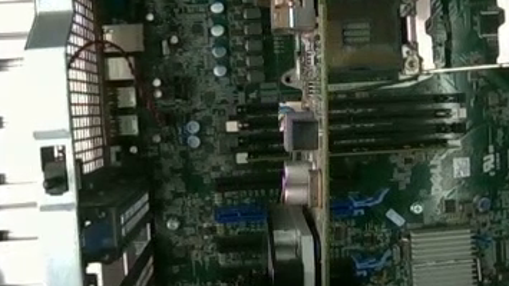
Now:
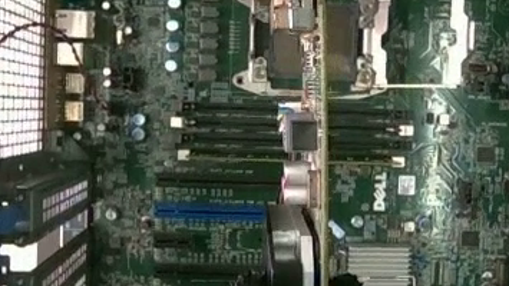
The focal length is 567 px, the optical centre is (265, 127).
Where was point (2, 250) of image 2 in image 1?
[89, 269]
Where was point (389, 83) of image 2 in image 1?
[436, 68]
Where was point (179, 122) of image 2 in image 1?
[235, 126]
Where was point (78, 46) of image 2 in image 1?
[132, 60]
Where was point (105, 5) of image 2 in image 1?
[149, 16]
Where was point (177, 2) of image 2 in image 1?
[219, 7]
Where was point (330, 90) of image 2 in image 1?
[377, 80]
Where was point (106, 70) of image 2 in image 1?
[156, 81]
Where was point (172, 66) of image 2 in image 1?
[221, 71]
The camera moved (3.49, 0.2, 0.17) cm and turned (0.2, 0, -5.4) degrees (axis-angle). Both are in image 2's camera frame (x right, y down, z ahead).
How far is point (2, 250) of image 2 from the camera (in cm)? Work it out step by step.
Match in image 1: (89, 269)
Lens distortion: small
Corrected for the turn = (89, 269) rotated by (-0.2, 0, 5.4) degrees = (76, 254)
Shift in x = 76 − 2 = 74 px
Pixels from centre = 76 − 265 = -189 px
Depth = (focal length × move right − pixels from centre × move ahead) ÷ shift = (567 × 3.49 − (-189) × 0.17) ÷ 74 = (1978.83 − (-32.13)) ÷ 74 = 2010.96 ÷ 74 = 27.2 cm
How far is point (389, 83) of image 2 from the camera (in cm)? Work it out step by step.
Match in image 1: (436, 68)
Lens distortion: small
Corrected for the turn = (436, 68) rotated by (-0.2, 0, 5.4) degrees = (441, 86)
Shift in x = 441 − 389 = 52 px
Pixels from centre = 441 − 265 = 176 px
Depth = (focal length × move right − pixels from centre × move ahead) ÷ shift = (567 × 3.49 − 176 × 0.17) ÷ 52 = (1978.83 − 29.92) ÷ 52 = 1948.91 ÷ 52 = 37.5 cm
